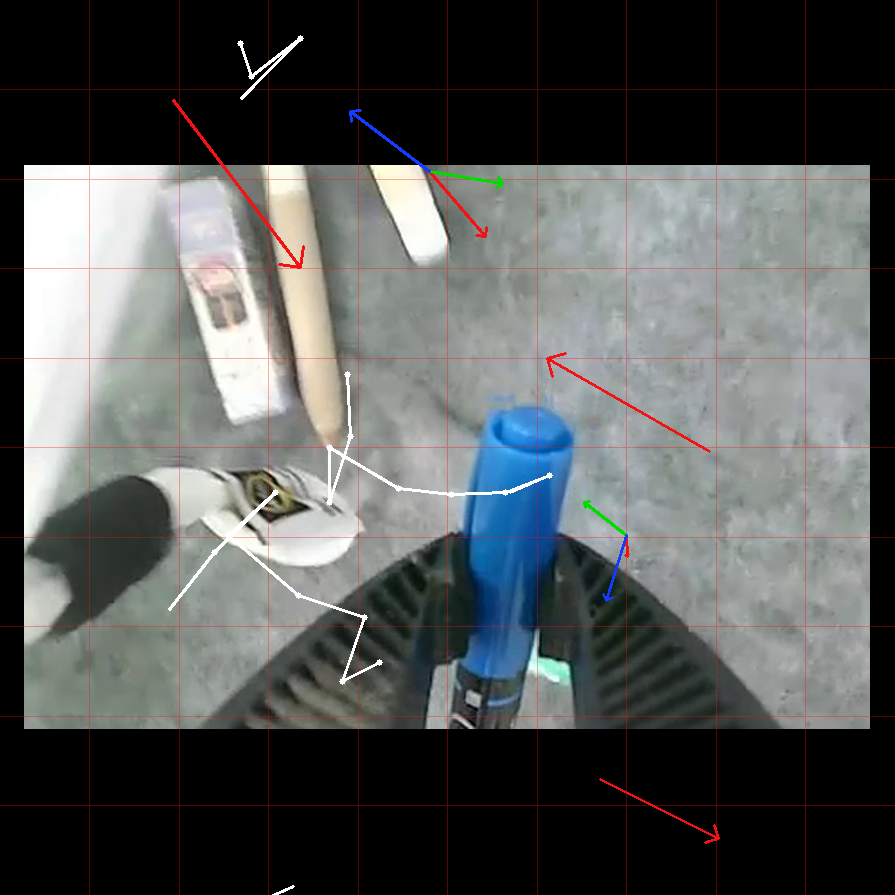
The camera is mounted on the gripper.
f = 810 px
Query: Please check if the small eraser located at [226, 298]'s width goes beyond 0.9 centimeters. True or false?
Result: True
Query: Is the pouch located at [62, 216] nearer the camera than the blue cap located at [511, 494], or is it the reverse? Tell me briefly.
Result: Should be the blue cap.
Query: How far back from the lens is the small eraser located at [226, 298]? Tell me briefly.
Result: Maybe 21.4 centimeters.
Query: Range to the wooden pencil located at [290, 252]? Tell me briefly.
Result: Estimated at 21.5 centimeters.
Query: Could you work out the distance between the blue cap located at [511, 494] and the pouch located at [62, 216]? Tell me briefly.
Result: roughly 18.1 centimeters
